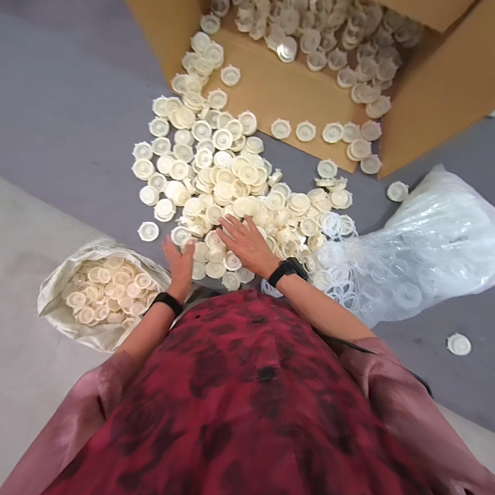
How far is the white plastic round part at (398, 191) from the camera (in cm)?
65.3
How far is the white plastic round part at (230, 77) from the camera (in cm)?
65.4
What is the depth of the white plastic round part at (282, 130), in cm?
64.8
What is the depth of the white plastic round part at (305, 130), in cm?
65.0
